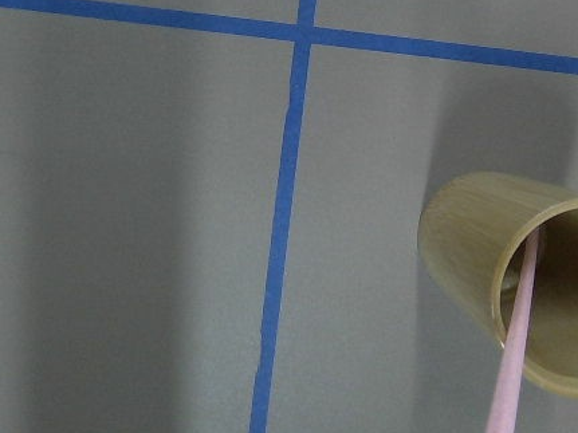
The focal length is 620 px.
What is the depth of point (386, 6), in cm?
36.6
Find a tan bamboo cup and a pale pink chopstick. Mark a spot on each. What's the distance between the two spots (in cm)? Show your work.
Tan bamboo cup: at (570, 284), depth ~ 32.6 cm
Pale pink chopstick: at (512, 350), depth ~ 23.5 cm
Difference across the image ~ 6.1 cm
Depth difference = 32.6 - 23.5 = 9.1 cm
Distance = sqrt(difference across the image**2 + depth difference**2) = sqrt(6.1**2 + 9.1**2) = 11.0 cm
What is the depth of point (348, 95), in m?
0.37
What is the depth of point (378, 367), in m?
0.38
